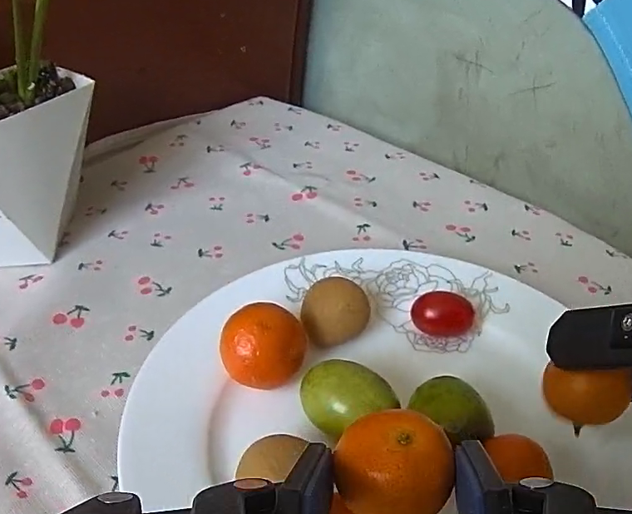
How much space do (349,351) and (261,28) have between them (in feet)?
0.977

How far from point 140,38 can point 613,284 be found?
0.327 meters

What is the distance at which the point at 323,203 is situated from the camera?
1.163 feet

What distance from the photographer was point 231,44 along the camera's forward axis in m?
0.439

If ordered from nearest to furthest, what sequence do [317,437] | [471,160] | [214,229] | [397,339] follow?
[317,437], [397,339], [214,229], [471,160]

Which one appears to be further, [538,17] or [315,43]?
[315,43]

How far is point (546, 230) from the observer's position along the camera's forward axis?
1.111 feet

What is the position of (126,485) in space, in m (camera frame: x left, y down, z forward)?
(0.062, 0.071, 0.184)

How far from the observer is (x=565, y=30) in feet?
1.130

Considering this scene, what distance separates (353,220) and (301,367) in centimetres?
11.9

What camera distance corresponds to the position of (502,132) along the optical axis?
0.409 metres

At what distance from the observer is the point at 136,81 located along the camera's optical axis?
401mm

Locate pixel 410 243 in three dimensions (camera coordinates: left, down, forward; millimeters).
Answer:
(-49, -7, 322)

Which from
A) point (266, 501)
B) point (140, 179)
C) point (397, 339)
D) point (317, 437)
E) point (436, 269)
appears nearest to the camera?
point (266, 501)

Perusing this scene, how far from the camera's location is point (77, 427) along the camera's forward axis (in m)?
0.220

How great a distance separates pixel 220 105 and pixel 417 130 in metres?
0.151

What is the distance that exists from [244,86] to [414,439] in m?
0.385

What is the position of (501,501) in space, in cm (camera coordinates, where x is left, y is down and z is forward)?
(-3.1, 4.2, 9.8)

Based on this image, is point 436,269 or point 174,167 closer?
point 436,269

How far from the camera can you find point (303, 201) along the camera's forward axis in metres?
0.356

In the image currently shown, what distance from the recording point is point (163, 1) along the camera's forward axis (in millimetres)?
380

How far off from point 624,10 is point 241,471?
0.317 m

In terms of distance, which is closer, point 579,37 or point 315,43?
point 579,37
